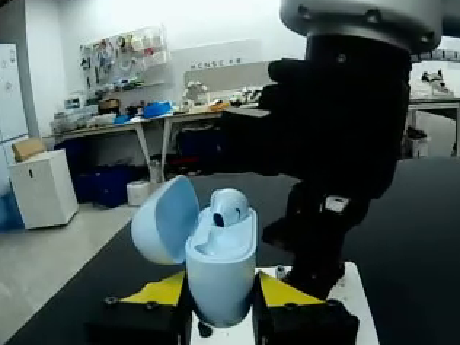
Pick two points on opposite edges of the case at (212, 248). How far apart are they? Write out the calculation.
True span ≈ 4.7 cm
Edge pixels: (158, 189), (249, 289)
Span in the image = √((249 − 158)² + (289 − 189)²) = 135 px
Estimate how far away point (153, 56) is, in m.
3.127
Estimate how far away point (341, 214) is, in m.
0.151
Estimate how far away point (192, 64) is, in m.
3.100
